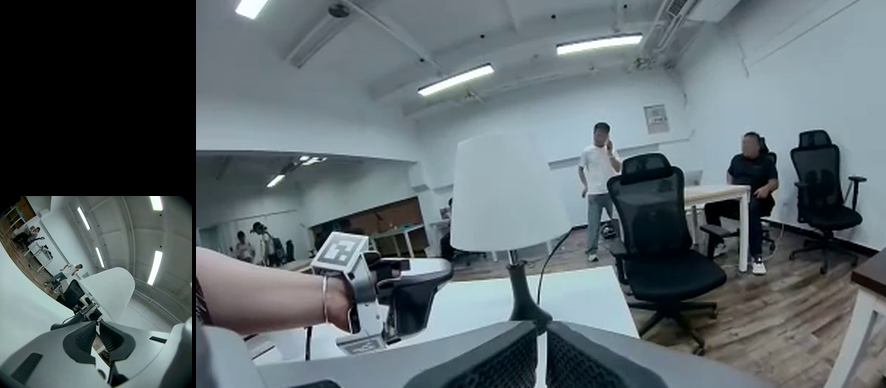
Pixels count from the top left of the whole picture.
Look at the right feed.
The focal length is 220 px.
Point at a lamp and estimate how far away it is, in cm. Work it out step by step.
Location: (507, 194)
Endpoints: (453, 227), (562, 234)
Apparent span = sqrt((562 - 453)^2 + (234 - 227)^2) = 109 px
Actual span ≈ 17.6 cm
Distance = focal length * actual span / apparent span = 220 * 17.6 / 109 = 35.5 cm
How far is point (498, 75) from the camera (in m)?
3.764
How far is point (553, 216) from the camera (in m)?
0.345
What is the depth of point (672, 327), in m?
1.216
